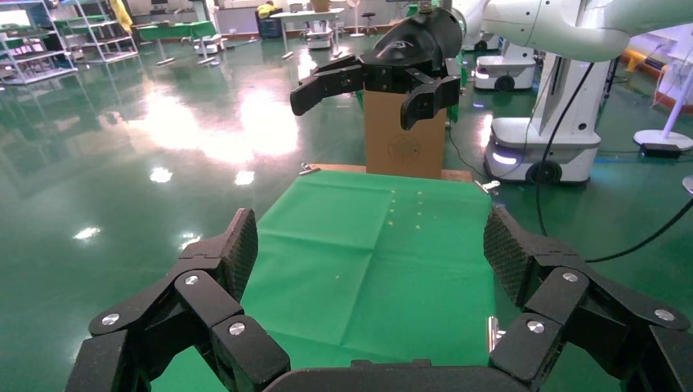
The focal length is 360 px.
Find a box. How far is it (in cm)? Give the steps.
Pixel: (405, 153)
Opposite edges: (364, 131), (444, 138)
Apparent span = sqrt((444 - 364)^2 + (138 - 131)^2) = 80 px
True span: about 45.3 cm
Distance from the camera = focal length * true span / apparent span = 360 * 45.3 / 80 = 203.8 cm
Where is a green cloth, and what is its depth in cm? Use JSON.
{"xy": [368, 289], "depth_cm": 76.8}
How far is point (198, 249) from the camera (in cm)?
12.5
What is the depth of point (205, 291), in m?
0.102
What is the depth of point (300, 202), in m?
1.050
